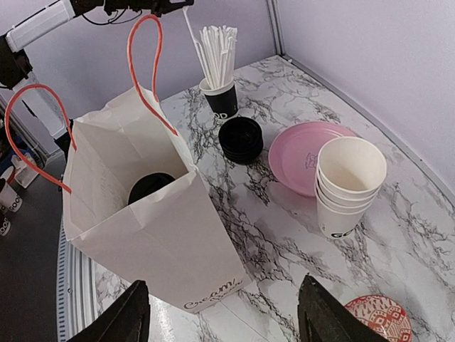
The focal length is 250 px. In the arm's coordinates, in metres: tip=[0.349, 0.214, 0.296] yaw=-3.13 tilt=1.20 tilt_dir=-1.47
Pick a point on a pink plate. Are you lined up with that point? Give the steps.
Pink plate: at (294, 149)
Going straight down, the gripper lands at: (267, 333)
Offset right in the image ≈ 0.097 m
Offset up in the image ≈ 0.346 m
Image right, in the arm's axes = (cos(yaw), sin(yaw)) = (cos(-3.13), sin(-3.13)) = (-1.000, -0.012)
Image up, in the arm's axes = (-sin(yaw), cos(yaw)) = (0.012, -1.000)
Move = offset right × image right + offset up × image up = 0.097 × (-1.000, -0.012) + 0.346 × (0.012, -1.000) = (-0.093, -0.347) m
Goal = tip + move = (0.349, 0.214) + (-0.093, -0.347) = (0.256, -0.133) m
Length of the move = √((-0.093)² + (-0.347)²) = 0.359 m
Lined up (within 0.02 m)? 0.359 ≥ 0.02, so no
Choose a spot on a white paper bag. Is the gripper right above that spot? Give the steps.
White paper bag: at (166, 240)
Going straight down, the gripper lands at: (267, 333)
Offset right in the image ≈ -0.063 m
Offset up in the image ≈ 0.064 m
Image right, in the arm's axes = (cos(yaw), sin(yaw)) = (cos(-3.13), sin(-3.13)) = (-1.000, -0.012)
Image up, in the arm's axes = (-sin(yaw), cos(yaw)) = (0.012, -1.000)
Move = offset right × image right + offset up × image up = -0.063 × (-1.000, -0.012) + 0.064 × (0.012, -1.000) = (0.064, -0.063) m
Goal = tip + move = (0.349, 0.214) + (0.064, -0.063) = (0.413, 0.151) m
Length of the move = √(0.064² + (-0.063)²) = 0.090 m
Lined up (within 0.02 m)? 0.090 ≥ 0.02, so no
